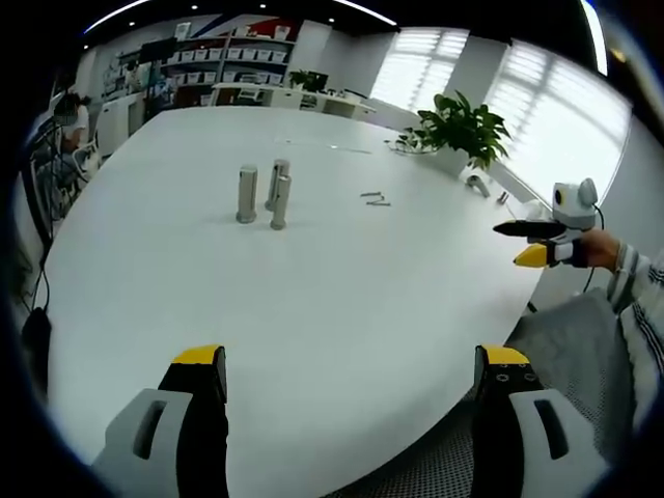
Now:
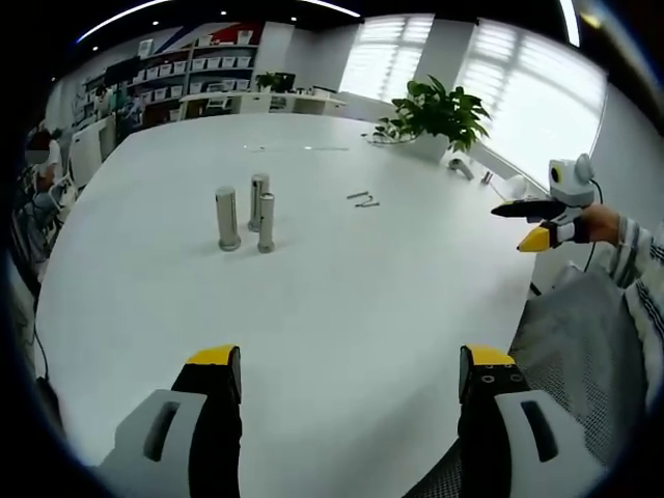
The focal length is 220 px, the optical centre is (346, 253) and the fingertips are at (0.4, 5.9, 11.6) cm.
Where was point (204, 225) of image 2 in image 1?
[224, 197]
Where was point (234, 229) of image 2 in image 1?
[252, 205]
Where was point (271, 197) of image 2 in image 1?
[287, 179]
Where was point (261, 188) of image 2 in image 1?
[281, 171]
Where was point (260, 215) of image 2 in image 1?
[277, 194]
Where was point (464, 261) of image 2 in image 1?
[465, 270]
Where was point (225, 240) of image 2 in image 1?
[242, 213]
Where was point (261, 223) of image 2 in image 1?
[277, 202]
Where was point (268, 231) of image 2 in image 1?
[281, 210]
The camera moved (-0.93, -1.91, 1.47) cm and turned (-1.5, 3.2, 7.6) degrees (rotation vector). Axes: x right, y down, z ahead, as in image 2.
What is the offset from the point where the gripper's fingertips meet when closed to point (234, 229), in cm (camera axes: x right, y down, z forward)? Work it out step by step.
Same point in image 1: (252, 205)
Lens distortion: too large to triangulate
Depth by eye ≈ 20.4 cm
Right of the camera ≈ -11.4 cm
Down from the camera ≈ -2.4 cm
From the fingertips = (right, down, depth) − fingertips = (-11.4, -2.4, 20.4) − (0.4, 5.9, 11.6) = (-11.8, -8.3, 8.8) cm
Between the fingers? no
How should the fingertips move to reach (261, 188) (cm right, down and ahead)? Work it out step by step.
Same point in image 1: (281, 171)
Lens distortion: small
With the camera's turn undone = (281, 171) rotated by (1.5, -3.2, -7.6) degrees = (256, 173)
Disparity in y = 173 − 188 = -15 px
Pixels from centre = 173 − 253 = -80 px
Depth = (focal length × move down − pixels from centre × move ahead) ÷ disparity = (220 × (-1.91) − (-80) × 1.47) ÷ (-15) = (-420.2 − (-117.6)) ÷ (-15) = -302.6 ÷ (-15) = 20.2 cm
Right of the camera ≈ -8.4 cm
Down from the camera ≈ -6.5 cm
From the fingertips = (right, down, depth) − fingertips = (-8.4, -6.5, 20.2) − (0.4, 5.9, 11.6) = (-8.8, -12.4, 8.6) cm
Between the fingers? no
